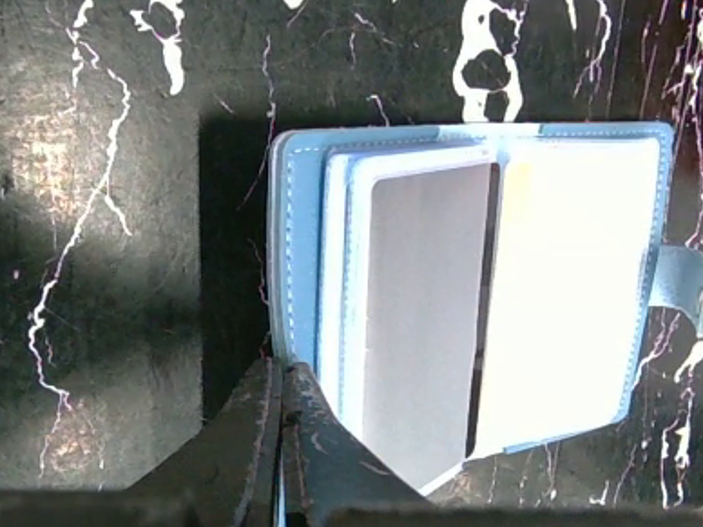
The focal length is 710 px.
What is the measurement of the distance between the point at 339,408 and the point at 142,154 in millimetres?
70

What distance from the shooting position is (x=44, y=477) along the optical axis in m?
0.151

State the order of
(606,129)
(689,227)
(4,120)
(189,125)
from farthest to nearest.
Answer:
(689,227)
(606,129)
(189,125)
(4,120)

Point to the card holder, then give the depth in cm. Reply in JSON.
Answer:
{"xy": [504, 297], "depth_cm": 19.0}

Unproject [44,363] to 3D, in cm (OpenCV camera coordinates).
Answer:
(-6.6, 2.1, 14.5)

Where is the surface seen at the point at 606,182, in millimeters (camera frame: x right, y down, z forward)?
(70, -22, 202)

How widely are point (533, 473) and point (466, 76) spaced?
13.9cm

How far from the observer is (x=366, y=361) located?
158 millimetres

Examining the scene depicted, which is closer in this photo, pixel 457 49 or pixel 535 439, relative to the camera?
pixel 457 49

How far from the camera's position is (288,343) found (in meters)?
0.145

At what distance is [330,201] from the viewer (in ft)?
0.467

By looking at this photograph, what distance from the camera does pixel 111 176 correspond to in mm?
145

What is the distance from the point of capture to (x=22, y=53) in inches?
5.13

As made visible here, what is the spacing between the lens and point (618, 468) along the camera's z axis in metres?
0.278

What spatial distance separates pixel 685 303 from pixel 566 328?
5.0 cm

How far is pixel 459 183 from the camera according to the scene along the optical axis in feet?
0.557

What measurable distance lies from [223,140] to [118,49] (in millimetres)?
30

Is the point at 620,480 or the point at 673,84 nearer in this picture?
the point at 673,84
